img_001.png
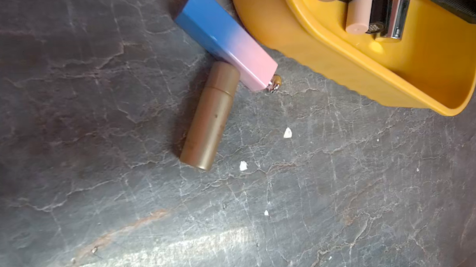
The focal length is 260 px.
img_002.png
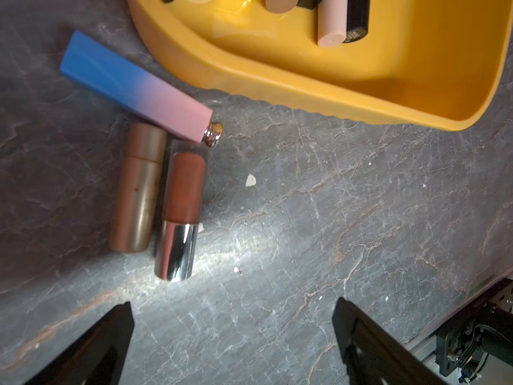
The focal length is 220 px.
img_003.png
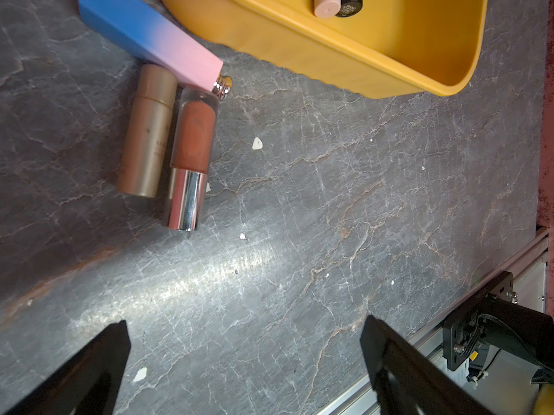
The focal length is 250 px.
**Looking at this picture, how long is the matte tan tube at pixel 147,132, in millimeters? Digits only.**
64

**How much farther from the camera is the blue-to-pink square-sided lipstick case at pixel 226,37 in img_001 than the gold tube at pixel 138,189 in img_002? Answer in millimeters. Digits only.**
47

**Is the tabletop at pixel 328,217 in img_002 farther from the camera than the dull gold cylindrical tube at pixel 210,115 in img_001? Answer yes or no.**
Yes.

